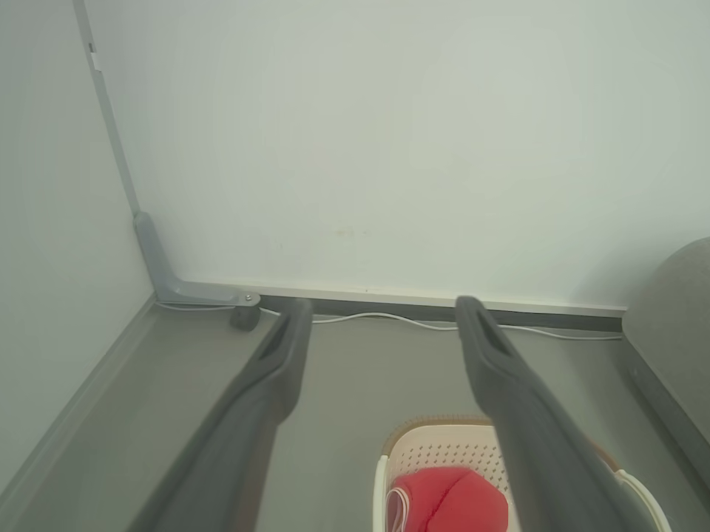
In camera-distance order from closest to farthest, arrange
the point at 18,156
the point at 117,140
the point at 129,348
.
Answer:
the point at 18,156 → the point at 117,140 → the point at 129,348

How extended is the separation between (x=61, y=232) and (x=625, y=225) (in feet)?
3.135

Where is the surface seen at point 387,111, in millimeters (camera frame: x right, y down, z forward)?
(56, -251, 593)

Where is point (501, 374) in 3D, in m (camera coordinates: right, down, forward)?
(0.031, 0.023, 0.073)

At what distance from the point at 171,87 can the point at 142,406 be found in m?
0.524

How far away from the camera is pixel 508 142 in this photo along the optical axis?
1.976ft

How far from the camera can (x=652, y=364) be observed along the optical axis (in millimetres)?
561

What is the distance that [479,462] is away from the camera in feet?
1.542

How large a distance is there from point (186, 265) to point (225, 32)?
45.3 cm

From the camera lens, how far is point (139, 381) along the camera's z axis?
672mm

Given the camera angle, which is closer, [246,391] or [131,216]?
[246,391]

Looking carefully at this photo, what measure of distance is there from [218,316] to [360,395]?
37.3 cm

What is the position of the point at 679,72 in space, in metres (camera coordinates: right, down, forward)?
(0.511, -0.310, 0.513)

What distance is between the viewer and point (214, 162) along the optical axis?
2.178 feet

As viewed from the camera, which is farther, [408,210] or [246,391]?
[408,210]

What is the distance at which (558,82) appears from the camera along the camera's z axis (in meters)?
0.543

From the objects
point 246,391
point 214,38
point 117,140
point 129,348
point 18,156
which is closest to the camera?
point 246,391

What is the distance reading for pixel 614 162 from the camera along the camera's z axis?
60.2cm

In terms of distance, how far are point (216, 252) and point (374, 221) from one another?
33.3cm

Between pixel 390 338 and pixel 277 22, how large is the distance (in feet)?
1.942

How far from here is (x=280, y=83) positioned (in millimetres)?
584

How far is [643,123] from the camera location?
0.562m

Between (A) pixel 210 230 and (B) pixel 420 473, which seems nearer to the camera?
(B) pixel 420 473
